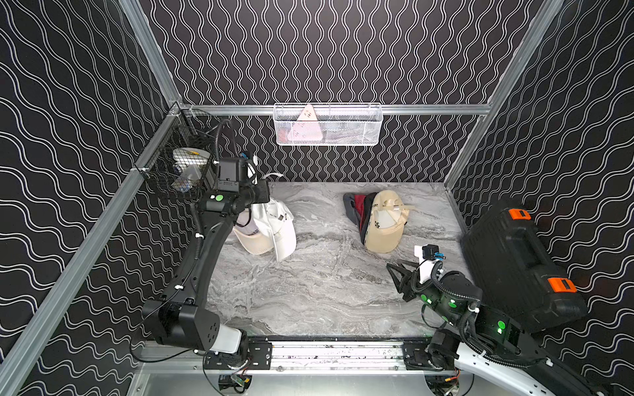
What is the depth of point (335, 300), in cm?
87.3
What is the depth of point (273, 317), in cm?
83.8
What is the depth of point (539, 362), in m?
0.468
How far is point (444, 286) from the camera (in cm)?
50.3
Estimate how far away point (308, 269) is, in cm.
94.4
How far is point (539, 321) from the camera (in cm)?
64.5
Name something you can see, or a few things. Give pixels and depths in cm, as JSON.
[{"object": "black plastic tool case", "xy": [506, 248], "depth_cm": 75.6}, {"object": "pink triangular card", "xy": [303, 131], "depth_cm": 89.4}]
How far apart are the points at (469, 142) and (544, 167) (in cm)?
38.2
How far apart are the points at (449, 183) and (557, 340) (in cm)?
74.3
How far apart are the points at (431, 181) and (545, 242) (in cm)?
61.8
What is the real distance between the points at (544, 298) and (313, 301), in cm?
65.1
